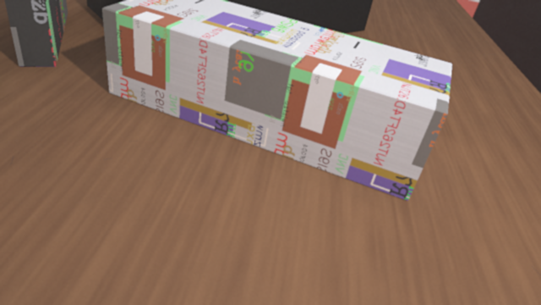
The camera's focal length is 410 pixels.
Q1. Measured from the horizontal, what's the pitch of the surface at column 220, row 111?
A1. 90°.

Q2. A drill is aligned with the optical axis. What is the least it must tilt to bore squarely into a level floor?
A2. 55°.

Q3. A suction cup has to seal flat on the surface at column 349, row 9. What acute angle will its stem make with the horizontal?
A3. 0°.

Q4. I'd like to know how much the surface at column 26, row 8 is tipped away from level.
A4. 90°.

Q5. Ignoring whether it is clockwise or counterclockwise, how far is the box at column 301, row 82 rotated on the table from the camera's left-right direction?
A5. 22°.

